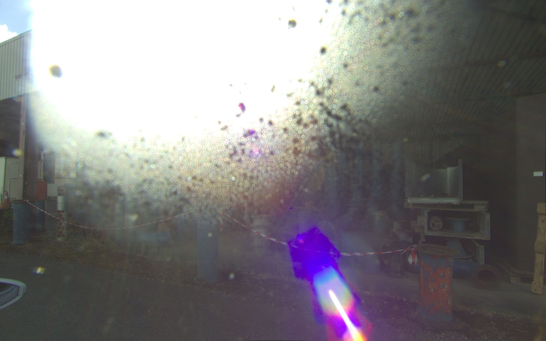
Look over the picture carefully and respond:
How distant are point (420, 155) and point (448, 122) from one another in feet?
11.0

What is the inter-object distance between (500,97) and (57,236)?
48.8ft

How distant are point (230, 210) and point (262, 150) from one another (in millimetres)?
12236

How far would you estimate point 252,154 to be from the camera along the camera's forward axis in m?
21.1

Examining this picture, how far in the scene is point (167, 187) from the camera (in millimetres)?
10955

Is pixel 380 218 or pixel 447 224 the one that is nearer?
pixel 447 224

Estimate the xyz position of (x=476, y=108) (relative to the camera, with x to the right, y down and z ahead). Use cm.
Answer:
(857, -271, 1179)

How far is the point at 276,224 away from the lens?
9.82 metres

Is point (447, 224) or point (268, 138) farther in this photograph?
point (268, 138)

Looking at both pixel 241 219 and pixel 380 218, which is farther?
pixel 241 219

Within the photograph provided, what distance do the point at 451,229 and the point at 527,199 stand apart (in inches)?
46.8

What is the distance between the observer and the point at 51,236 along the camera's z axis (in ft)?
23.6

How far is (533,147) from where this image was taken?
4082 millimetres

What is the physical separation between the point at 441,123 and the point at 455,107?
163cm

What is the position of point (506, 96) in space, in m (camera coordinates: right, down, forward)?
(8.48, -2.78, 10.18)

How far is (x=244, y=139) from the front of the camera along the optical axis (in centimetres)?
1920

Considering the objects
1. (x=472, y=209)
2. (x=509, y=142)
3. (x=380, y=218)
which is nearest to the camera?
(x=509, y=142)

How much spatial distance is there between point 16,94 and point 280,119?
986 cm

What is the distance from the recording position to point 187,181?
13.3 metres

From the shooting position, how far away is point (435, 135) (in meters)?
15.9

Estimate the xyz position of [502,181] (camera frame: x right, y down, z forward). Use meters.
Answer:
(4.24, 0.10, 5.16)

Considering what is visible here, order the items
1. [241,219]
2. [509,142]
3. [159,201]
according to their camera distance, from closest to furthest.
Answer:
[509,142] → [159,201] → [241,219]

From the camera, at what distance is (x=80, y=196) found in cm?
802
